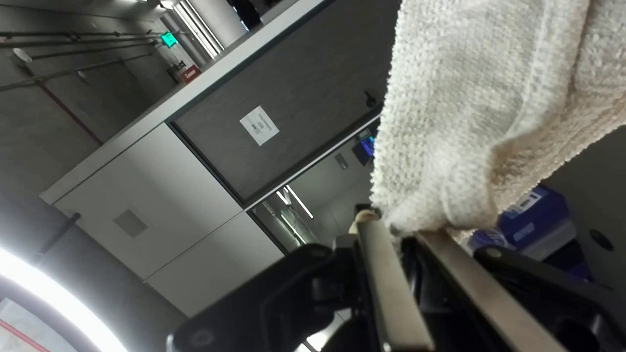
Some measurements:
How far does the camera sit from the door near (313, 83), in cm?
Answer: 300.8
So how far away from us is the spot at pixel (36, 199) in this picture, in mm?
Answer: 3258
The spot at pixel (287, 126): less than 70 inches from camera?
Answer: no
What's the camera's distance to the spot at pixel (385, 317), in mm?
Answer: 81
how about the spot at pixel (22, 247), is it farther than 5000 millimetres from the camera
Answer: no
